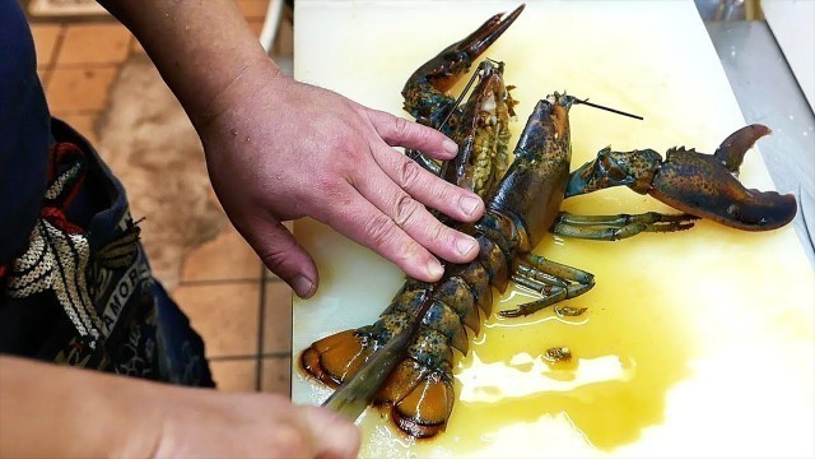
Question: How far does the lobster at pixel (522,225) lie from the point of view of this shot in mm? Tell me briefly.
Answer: Looks like 754 mm.

